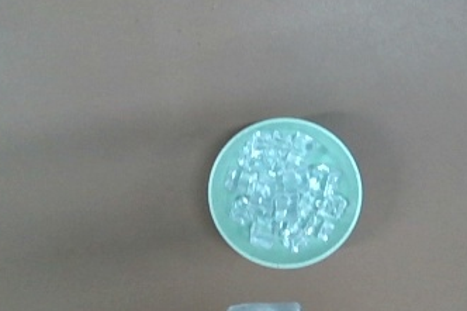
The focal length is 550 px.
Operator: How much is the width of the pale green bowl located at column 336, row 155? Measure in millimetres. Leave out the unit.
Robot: 136
